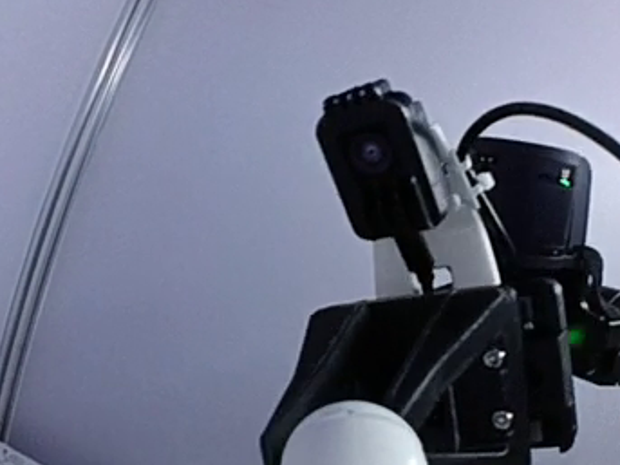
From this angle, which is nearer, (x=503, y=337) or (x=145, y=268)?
(x=503, y=337)

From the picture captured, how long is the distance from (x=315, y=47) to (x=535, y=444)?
0.690m

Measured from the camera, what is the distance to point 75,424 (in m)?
0.807

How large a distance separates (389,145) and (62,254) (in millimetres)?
737

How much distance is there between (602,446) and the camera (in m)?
0.705

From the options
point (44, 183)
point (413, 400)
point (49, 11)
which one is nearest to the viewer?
point (413, 400)

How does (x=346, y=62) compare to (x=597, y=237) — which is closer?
(x=597, y=237)

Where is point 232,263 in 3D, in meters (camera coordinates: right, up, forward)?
(-0.101, -0.040, 0.795)

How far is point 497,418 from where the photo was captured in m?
0.189

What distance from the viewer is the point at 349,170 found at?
8.42 inches

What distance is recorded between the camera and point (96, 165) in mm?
837

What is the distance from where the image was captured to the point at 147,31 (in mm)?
848

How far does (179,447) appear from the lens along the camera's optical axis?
2.565 ft

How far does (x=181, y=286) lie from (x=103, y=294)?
0.117 metres

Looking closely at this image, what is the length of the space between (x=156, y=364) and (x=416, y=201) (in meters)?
0.666

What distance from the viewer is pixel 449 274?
0.231 meters

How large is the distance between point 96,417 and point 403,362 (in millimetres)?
737

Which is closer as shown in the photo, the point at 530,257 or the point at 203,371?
the point at 530,257

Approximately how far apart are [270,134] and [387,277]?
1.923 feet

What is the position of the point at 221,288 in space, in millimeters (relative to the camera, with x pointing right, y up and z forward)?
(-115, -72, 794)

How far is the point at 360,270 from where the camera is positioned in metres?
0.770

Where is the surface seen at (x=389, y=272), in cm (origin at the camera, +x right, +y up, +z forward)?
(3.1, -1.6, 24.1)

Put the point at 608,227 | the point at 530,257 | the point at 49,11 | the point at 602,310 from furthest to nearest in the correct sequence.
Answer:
the point at 608,227, the point at 49,11, the point at 602,310, the point at 530,257
